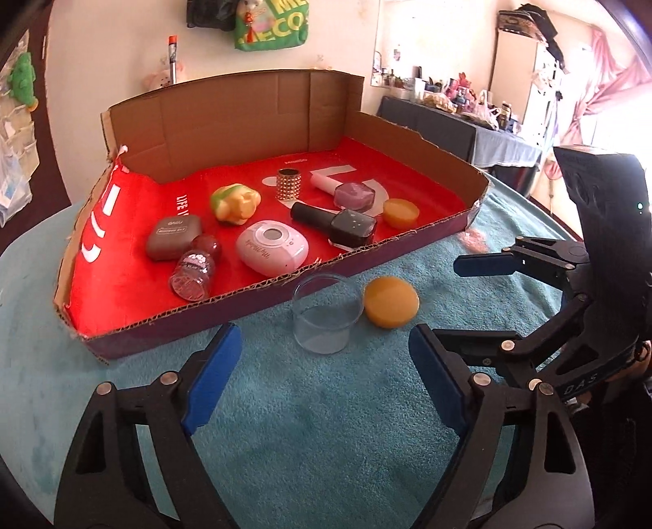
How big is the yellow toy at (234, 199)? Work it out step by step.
Actual size: about 3.7 cm
Edges: (223, 222), (242, 184)
Size in the image = sqrt((242 - 223)^2 + (222 - 184)^2) = 42 px
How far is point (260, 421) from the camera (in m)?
0.109
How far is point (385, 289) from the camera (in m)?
0.162
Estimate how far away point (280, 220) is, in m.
0.232
